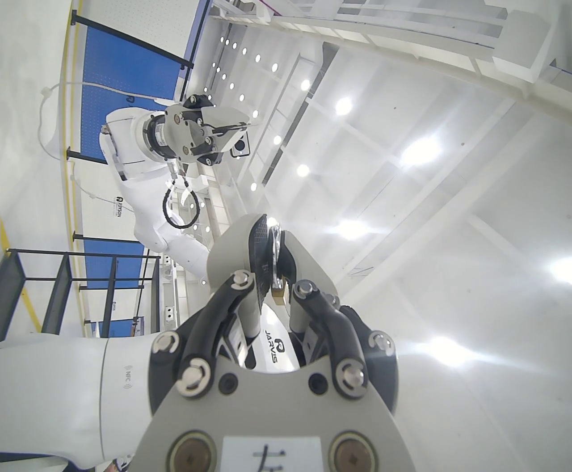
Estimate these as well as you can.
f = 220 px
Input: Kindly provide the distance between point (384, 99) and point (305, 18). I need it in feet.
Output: 14.2 feet
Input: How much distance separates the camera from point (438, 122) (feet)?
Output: 17.6 feet
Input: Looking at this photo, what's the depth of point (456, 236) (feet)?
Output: 16.4 feet
